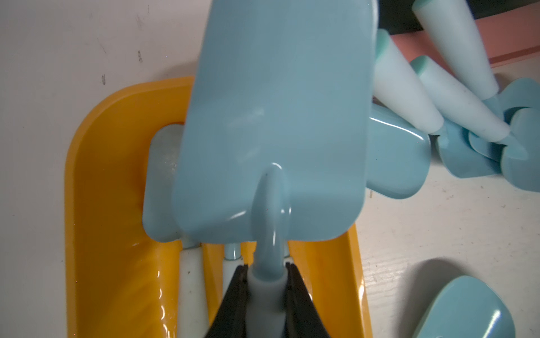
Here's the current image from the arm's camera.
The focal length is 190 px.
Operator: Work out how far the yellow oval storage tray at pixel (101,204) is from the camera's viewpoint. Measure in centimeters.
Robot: 12.5 centimeters.
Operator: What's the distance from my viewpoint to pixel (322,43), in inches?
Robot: 2.7 inches.
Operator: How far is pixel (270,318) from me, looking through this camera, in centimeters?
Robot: 7.4 centimeters.
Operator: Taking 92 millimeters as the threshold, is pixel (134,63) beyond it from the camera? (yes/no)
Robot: Yes.
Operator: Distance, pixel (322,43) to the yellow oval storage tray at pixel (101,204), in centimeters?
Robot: 15.5 centimeters.
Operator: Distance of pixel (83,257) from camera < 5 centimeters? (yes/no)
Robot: No.
